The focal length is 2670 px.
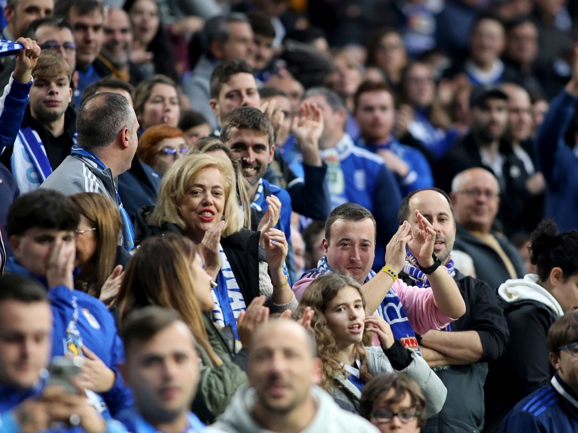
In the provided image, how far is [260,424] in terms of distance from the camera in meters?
8.98

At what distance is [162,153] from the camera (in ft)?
48.8

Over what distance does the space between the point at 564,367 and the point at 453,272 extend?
222 cm

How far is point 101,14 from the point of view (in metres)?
17.2

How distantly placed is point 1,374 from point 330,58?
12917mm

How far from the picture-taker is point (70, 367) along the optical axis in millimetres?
8109

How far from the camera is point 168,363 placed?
8.38 metres

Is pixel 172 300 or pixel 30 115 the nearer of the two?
pixel 172 300

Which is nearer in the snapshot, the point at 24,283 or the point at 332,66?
the point at 24,283

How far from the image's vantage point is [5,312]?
837 cm

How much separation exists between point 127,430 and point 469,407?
4658 millimetres

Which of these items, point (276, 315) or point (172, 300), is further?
point (276, 315)

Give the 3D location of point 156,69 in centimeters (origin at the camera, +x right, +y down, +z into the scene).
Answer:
(-97, -108, 1957)

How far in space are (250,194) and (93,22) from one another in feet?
10.7

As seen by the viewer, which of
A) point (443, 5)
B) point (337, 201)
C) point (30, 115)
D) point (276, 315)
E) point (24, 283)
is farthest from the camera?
point (443, 5)

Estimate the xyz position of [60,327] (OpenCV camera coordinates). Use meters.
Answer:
(-0.83, 0.40, 9.75)

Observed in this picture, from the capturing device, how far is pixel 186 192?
40.4 ft

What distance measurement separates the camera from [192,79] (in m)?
19.5

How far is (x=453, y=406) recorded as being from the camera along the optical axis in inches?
503

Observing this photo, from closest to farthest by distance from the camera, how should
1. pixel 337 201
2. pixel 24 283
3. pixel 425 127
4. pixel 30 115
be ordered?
1. pixel 24 283
2. pixel 30 115
3. pixel 337 201
4. pixel 425 127

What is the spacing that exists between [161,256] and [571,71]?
49.9 ft

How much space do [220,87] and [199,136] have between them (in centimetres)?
60

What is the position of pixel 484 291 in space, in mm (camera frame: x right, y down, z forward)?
(1000, 383, 13618)
